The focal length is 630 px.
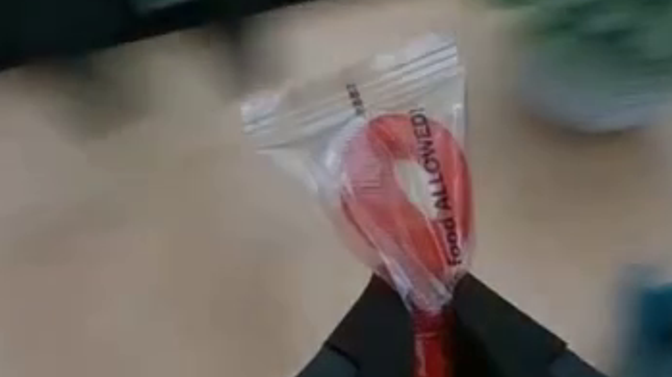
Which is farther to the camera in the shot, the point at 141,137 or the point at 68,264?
the point at 141,137

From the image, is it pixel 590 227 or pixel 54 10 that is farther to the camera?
pixel 590 227

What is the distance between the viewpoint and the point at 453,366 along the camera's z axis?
85mm

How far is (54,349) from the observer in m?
0.296

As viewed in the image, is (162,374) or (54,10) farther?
(162,374)

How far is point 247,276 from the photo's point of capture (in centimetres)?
31.3

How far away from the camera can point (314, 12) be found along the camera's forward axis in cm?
44.6

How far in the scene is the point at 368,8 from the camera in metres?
0.448

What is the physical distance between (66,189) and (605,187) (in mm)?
299

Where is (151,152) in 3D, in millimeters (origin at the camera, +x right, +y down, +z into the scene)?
(-107, -21, 372)

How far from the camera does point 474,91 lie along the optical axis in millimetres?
386

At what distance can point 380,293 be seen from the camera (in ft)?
0.304

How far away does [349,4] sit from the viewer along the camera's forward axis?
45.1 centimetres

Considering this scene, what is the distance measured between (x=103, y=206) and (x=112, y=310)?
67 millimetres

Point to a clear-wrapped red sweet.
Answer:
[405,189]

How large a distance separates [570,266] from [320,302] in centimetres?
12.5

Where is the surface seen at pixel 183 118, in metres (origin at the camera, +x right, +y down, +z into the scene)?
(-0.092, -0.043, 0.388)

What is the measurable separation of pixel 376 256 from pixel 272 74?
0.327m
